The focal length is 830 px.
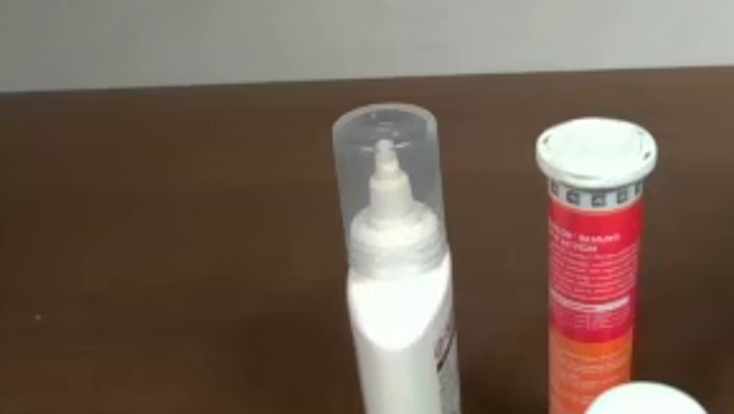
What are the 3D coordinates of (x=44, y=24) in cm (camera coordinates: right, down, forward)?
(-23.0, -13.4, 64.8)

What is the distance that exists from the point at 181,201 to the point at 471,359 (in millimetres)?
223

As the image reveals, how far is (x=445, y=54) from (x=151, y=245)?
0.262m

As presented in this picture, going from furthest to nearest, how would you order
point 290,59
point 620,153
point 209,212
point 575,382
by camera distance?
point 290,59, point 209,212, point 575,382, point 620,153

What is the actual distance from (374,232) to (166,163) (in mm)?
335

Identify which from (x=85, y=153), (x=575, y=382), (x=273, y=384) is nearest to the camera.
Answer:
(x=575, y=382)

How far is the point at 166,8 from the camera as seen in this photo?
628 millimetres

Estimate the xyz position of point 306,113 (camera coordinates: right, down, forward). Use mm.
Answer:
(-40, -66, 594)

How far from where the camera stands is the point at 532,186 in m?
0.476

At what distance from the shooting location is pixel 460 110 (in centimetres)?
57.2

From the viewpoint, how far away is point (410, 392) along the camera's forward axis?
251 mm

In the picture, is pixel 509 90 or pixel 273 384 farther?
pixel 509 90

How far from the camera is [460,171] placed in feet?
1.642

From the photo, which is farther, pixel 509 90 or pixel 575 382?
pixel 509 90

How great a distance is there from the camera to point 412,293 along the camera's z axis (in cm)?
24.5

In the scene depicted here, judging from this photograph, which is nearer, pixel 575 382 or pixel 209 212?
pixel 575 382

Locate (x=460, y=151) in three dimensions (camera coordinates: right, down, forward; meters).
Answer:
(0.061, -0.035, 0.522)

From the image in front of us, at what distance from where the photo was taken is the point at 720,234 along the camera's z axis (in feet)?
1.352

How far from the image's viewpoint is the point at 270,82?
64.8 cm

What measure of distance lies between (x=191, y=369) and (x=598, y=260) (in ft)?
0.697

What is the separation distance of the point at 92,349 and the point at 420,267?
0.706 feet

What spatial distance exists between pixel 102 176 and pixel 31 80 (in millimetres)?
172

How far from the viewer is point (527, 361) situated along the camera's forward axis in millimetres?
355
